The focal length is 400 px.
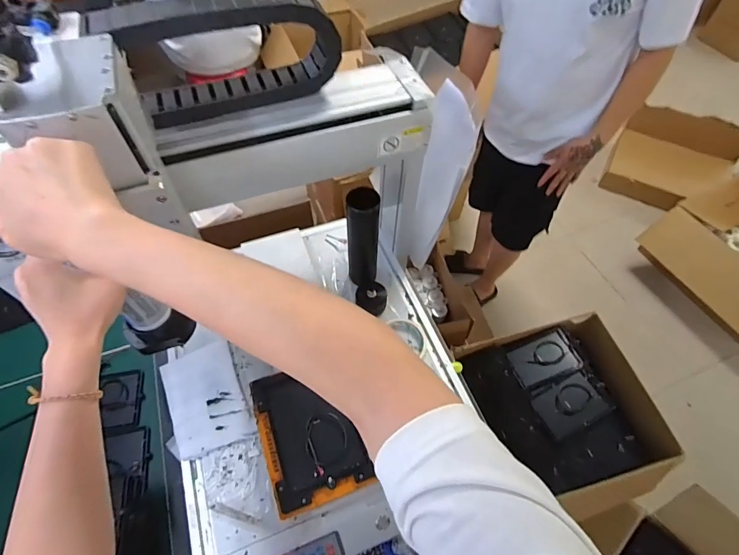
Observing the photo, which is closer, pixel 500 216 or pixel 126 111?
pixel 126 111

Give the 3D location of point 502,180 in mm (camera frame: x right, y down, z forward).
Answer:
(479, -349, 1443)

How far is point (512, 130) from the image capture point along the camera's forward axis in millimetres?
1217

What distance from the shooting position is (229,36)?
199.9 centimetres

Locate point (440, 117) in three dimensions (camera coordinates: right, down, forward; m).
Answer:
(0.124, -0.280, 0.707)

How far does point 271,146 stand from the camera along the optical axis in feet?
1.72

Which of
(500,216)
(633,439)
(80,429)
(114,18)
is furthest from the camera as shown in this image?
(500,216)

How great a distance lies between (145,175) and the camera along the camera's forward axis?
1.298ft

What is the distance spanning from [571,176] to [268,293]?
1.19 metres

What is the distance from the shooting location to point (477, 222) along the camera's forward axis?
1.90 meters

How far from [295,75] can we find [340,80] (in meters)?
0.07

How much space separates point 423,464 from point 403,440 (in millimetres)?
16

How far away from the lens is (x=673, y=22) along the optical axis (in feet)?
2.99

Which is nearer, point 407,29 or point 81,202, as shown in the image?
point 81,202

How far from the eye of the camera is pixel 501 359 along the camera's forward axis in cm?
112.1

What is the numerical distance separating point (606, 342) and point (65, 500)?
3.999 feet

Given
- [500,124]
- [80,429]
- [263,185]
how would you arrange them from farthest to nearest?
1. [500,124]
2. [263,185]
3. [80,429]

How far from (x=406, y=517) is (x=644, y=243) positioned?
2307 millimetres

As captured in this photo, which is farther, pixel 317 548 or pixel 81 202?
pixel 317 548

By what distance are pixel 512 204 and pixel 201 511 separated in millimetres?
1294

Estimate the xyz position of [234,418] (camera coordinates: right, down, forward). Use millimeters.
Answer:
(-219, 229, 651)

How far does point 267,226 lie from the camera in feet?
4.35

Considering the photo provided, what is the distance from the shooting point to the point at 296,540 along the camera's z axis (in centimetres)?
57.2
